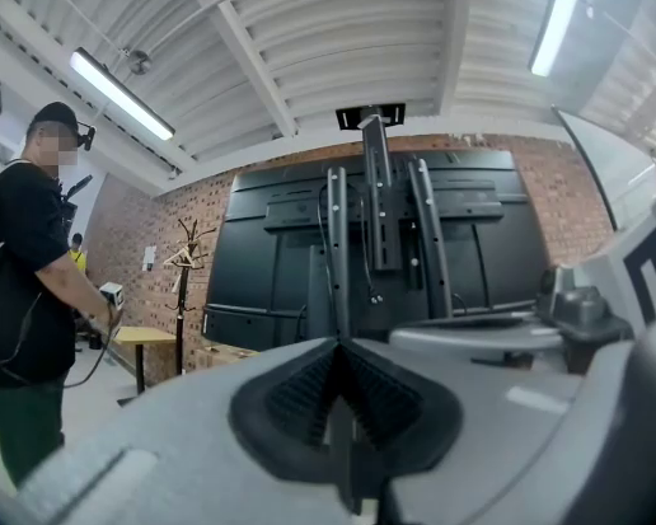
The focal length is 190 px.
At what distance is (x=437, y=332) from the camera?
0.100 meters

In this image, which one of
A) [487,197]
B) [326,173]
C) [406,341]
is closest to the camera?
[406,341]

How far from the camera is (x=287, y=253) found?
0.550 metres

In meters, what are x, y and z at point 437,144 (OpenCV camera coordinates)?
(0.850, -0.893, 1.195)

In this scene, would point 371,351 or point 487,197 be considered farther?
point 487,197

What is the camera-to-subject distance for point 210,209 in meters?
1.612

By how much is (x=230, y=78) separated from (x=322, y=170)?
1.506 meters

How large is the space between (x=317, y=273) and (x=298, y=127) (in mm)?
1825

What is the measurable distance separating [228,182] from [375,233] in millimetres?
1768

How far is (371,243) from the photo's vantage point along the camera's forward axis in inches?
16.81

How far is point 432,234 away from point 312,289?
30.5cm

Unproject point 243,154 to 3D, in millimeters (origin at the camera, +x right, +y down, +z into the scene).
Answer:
(-882, -1111, 1713)

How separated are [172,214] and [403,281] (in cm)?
245.7

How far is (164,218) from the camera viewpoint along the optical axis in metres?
1.833

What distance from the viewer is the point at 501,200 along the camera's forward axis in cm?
45.2

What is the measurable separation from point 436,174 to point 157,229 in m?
2.726

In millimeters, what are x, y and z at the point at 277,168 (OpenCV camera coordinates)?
(-201, -374, 698)

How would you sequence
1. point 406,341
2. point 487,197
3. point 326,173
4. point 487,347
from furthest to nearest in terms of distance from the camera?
1. point 326,173
2. point 487,197
3. point 406,341
4. point 487,347

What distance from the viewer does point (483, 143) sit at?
3.607ft

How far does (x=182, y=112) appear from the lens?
130.6 cm

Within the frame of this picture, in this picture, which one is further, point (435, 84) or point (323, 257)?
point (435, 84)

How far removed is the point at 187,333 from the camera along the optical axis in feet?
4.434

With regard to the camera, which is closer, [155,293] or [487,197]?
[487,197]
